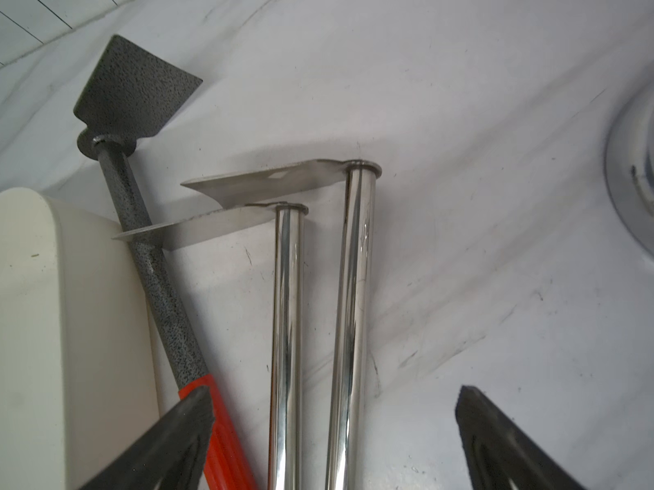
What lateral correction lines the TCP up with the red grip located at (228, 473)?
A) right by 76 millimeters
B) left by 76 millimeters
B
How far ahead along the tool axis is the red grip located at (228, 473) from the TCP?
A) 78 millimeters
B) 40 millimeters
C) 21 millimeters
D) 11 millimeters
B
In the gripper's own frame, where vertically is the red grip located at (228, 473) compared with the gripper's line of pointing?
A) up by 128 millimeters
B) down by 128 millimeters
B
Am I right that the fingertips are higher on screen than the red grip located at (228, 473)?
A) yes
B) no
A
